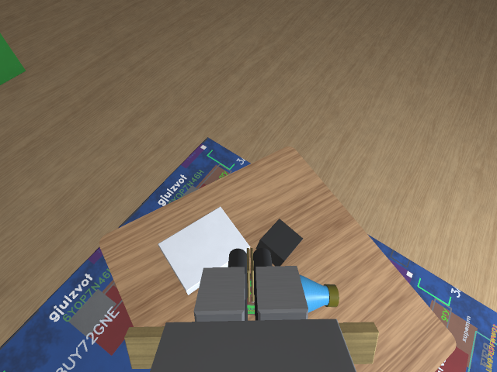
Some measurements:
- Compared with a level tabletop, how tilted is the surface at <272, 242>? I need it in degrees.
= 1
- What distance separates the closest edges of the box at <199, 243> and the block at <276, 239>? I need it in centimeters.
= 1.5
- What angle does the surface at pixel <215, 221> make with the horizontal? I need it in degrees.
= 0
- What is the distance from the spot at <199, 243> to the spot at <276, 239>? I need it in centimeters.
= 11.2
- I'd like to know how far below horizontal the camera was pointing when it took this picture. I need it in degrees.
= 60
